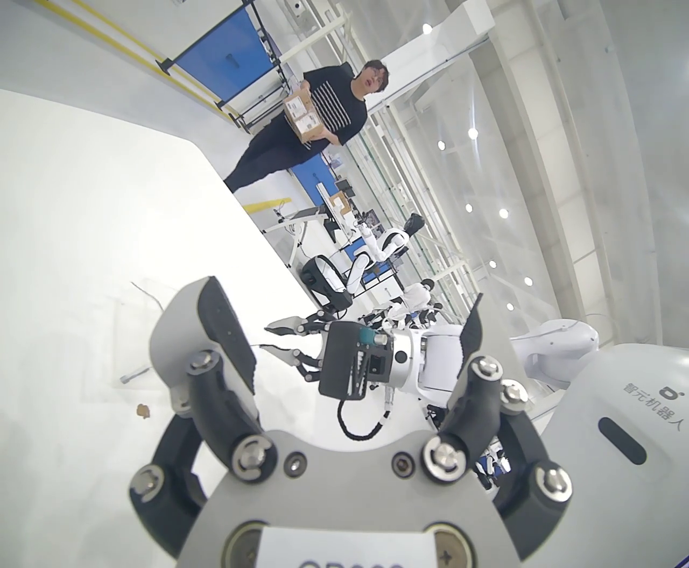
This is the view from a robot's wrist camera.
depth check: pixel column 316, row 267 beyond pixel column 391, row 163? Return a boolean.
False
Need to know the nearer one: pixel column 285, row 309 or pixel column 329, row 392.
It looks like pixel column 329, row 392 is nearer.
Can you estimate how far pixel column 129, row 233 is from pixel column 316, row 267 in metres? Roughly is fine.
Just about 2.42 m.
Could you estimate how far pixel column 151, row 298 is from the camera in metres? Roughly is fine.
Maybe 0.29 m.
From where this photo was taken, how far away is pixel column 129, row 233 in metres? Roughly is fine.
Maybe 0.31 m.
Less than 4 m from the camera: is that where pixel column 142, row 30 is? Return a boolean.
True
Can you estimate how far pixel column 329, row 392 is from pixel column 285, row 309 in metres? Roughly is fine.
~0.42 m
how far pixel column 151, row 298 from pixel column 142, row 30
Measure in metres. Roughly is fine.
Approximately 2.95 m.
